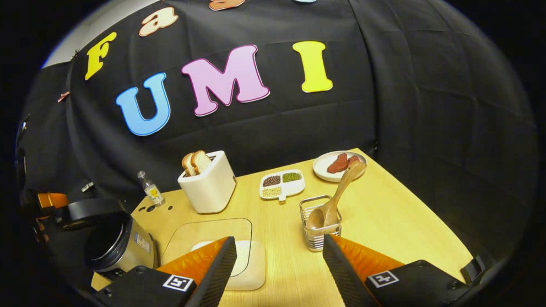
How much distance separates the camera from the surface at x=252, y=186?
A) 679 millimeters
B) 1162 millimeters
A)
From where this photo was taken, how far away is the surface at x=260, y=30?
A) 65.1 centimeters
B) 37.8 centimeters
A)
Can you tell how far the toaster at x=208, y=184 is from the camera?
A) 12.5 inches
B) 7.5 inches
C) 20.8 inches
C)
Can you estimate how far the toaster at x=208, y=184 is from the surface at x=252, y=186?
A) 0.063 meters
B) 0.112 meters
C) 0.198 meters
C)
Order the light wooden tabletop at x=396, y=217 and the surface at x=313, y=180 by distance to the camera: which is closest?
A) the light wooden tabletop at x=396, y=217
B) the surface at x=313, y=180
A)
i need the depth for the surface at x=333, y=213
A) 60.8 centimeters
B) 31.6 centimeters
B)
